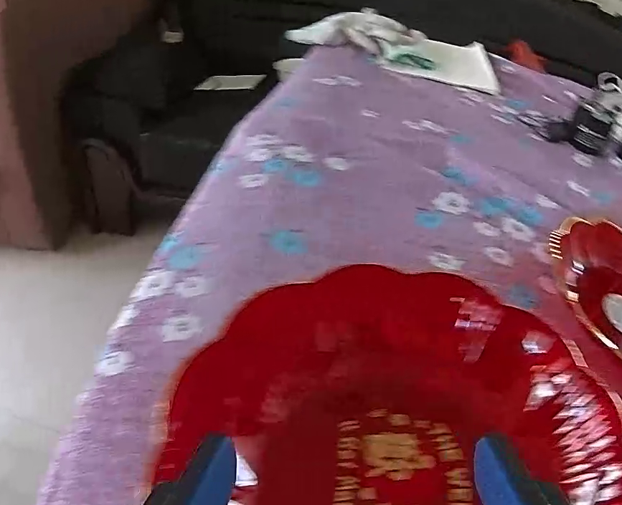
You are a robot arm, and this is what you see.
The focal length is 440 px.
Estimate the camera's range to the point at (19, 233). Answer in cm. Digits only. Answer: 126.5
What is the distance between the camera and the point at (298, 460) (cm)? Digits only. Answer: 18.2
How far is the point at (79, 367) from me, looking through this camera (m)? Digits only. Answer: 1.036
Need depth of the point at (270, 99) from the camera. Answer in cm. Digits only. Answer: 45.6
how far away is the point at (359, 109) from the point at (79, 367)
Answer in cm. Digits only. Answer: 99.1
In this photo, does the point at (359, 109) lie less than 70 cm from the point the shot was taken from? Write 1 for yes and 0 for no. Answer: 1
